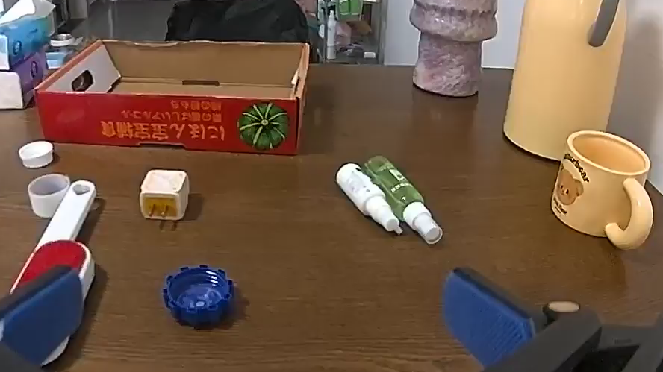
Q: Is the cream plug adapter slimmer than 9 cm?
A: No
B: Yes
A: B
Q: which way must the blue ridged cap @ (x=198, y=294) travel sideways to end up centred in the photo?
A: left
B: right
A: B
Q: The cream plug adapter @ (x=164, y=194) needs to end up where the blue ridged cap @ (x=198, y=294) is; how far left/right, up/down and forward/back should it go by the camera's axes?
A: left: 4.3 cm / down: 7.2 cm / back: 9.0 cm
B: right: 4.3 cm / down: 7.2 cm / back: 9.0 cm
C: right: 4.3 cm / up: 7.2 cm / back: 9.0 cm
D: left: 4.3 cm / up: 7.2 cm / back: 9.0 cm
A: B
